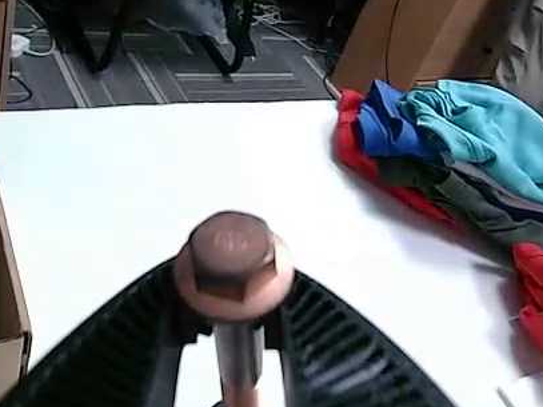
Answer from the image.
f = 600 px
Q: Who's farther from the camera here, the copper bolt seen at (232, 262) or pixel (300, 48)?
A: pixel (300, 48)
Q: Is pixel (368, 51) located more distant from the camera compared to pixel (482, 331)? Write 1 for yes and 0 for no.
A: 1
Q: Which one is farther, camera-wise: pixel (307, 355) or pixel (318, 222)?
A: pixel (318, 222)
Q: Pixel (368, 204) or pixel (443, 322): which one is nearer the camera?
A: pixel (443, 322)
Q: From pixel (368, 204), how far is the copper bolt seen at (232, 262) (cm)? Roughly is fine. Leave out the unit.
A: 46
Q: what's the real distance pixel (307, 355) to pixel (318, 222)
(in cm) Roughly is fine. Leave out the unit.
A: 42
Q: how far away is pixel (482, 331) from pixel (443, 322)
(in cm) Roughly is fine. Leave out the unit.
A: 3
